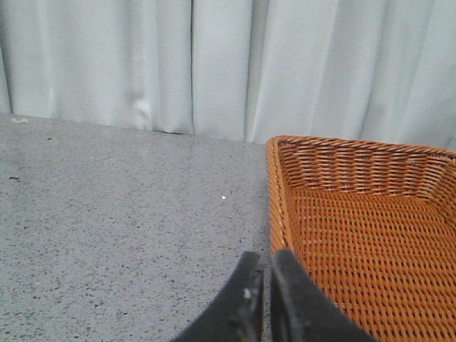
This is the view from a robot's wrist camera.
### Identify whether the brown wicker basket at 413,240 is left or right of the gripper in the image.
Pretty sure it's right.

### What is the projected distance from the fingertips to the brown wicker basket at 413,240 along the approach direction? [inches] No need to be exact.
That'd be 11 inches.

